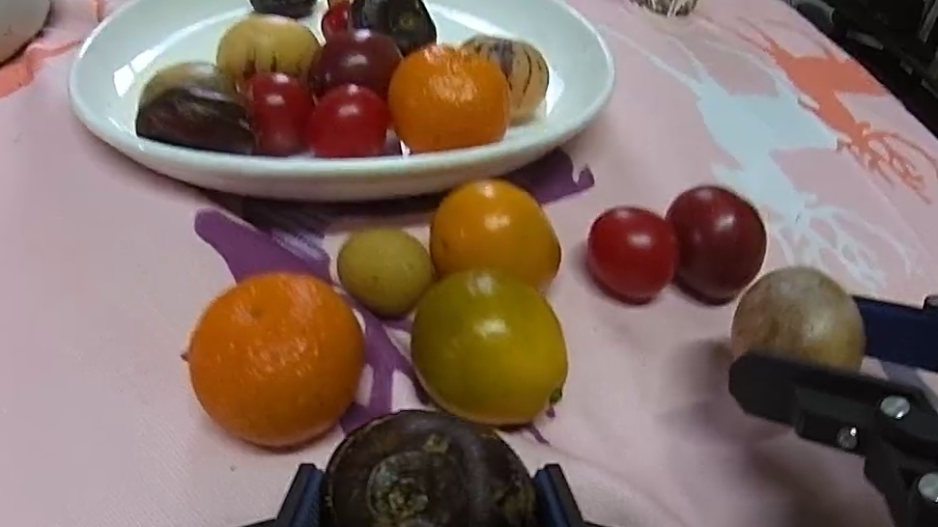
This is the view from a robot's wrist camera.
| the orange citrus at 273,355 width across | 4.4 cm |
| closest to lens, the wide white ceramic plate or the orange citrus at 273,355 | The orange citrus |
